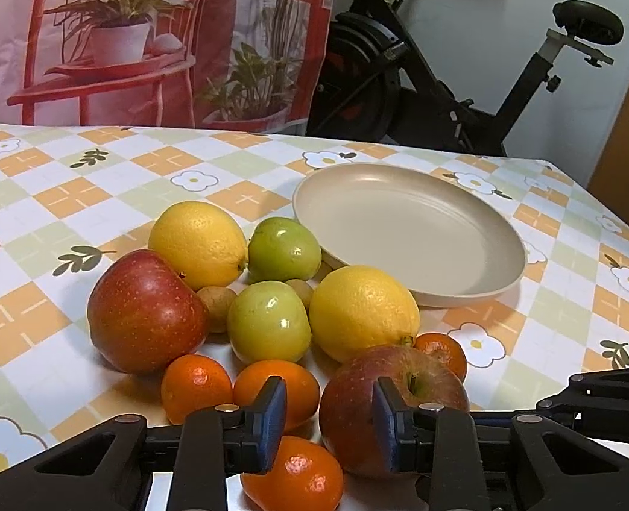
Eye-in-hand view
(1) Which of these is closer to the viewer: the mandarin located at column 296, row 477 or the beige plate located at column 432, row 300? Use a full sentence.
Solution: Measured from the camera, the closer of the mandarin located at column 296, row 477 and the beige plate located at column 432, row 300 is the mandarin.
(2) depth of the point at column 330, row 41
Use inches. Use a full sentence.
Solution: From the lens, the point at column 330, row 41 is about 54.5 in away.
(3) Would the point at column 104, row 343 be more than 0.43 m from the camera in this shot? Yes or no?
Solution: No
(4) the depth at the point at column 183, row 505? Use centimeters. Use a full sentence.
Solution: In this image, the depth of the point at column 183, row 505 is roughly 6.4 cm.
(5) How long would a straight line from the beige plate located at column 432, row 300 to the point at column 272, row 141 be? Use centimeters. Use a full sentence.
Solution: Taking depth into account, the beige plate located at column 432, row 300 and the point at column 272, row 141 are 31.0 cm apart.
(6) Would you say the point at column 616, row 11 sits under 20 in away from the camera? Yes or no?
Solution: No
